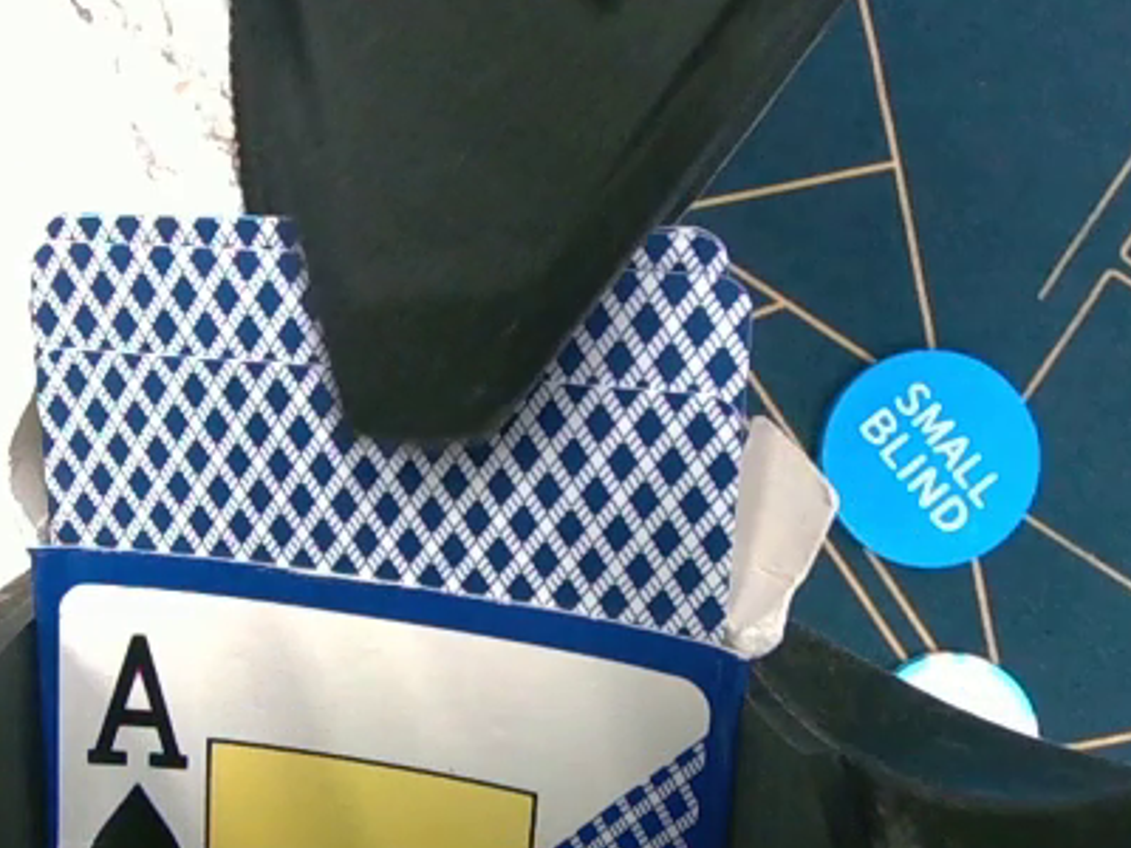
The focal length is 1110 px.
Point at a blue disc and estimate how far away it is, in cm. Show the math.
Location: (934, 456)
Edge pixels: (898, 358), (969, 560)
Size in pixels = √((969 − 898)² + (560 − 358)²) = 214 px
Actual size ≈ 4.9 cm
Distance from the camera = focal length × actual size ÷ size in pixels = 1110 × 4.9 ÷ 214 = 25.4 cm
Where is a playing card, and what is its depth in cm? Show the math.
Location: (595, 507)
Edge pixels: (45, 444), (731, 520)
Size in pixels = √((731 − 45)² + (520 − 444)²) = 690 px
Actual size ≈ 6.1 cm
Distance from the camera = focal length × actual size ÷ size in pixels = 1110 × 6.1 ÷ 690 = 9.8 cm
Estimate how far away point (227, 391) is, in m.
0.098
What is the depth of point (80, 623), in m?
0.102
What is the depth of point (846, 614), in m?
0.260
